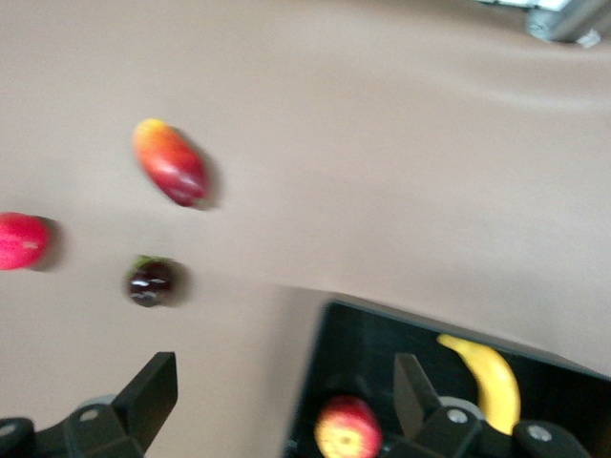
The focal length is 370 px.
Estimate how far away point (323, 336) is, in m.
0.481
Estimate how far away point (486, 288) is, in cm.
46.7
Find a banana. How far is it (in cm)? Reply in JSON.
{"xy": [497, 384], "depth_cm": 42.6}
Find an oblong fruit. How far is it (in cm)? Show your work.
Location: (170, 162)
Opposite edges: (151, 179), (189, 146)
Size in pixels = sqrt((189 - 151)**2 + (179 - 146)**2) = 50 px
Physical size ~ 6.1 cm
Distance = focal length * physical size / size in pixels = 370 * 6.1 / 50 = 45.1 cm
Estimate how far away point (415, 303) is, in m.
0.474
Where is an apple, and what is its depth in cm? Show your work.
Location: (347, 428)
Opposite edges: (315, 426), (379, 426)
Size in pixels = 379 - 315 = 64 px
Physical size ~ 7.4 cm
Distance = focal length * physical size / size in pixels = 370 * 7.4 / 64 = 42.8 cm
